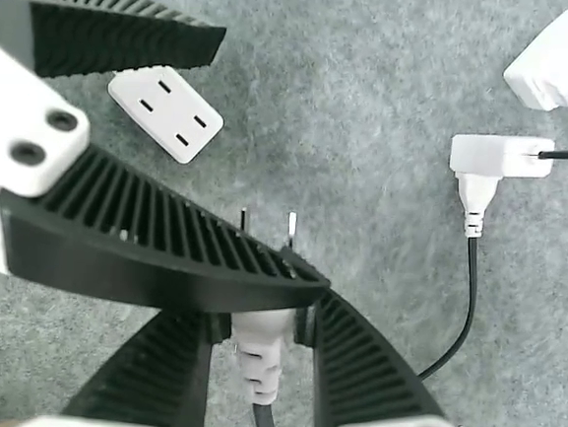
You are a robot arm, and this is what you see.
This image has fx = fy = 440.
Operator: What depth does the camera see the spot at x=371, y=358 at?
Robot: Around 96 mm.
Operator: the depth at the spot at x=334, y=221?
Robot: The camera is 255 mm from the spot at x=334, y=221.
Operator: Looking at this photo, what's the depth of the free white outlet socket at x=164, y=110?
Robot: Approximately 211 mm.
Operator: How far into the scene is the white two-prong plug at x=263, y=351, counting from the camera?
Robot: 125 mm, roughly.
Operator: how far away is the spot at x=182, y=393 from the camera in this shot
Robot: It's about 87 mm away.
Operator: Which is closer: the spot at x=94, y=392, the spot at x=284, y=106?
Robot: That would be the spot at x=94, y=392.
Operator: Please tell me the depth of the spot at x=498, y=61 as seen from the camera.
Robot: 258 mm, roughly.
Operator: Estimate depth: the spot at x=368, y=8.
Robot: 240 mm from the camera.
